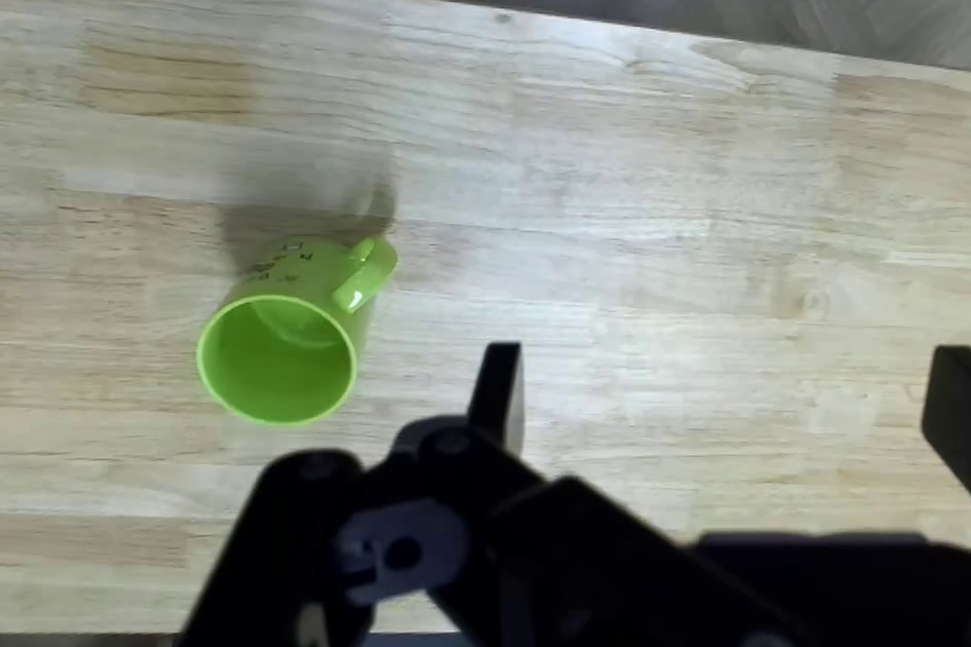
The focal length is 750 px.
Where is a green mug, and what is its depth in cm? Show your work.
Pixel: (280, 345)
Endpoints: (255, 420), (319, 238)
Size in pixels = sqrt((319 - 255)**2 + (420 - 238)**2) = 193 px
Physical size ~ 11.8 cm
Distance from the camera = focal length * physical size / size in pixels = 750 * 11.8 / 193 = 45.9 cm
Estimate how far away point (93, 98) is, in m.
0.442
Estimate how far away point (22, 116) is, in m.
0.441
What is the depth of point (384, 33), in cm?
44.7
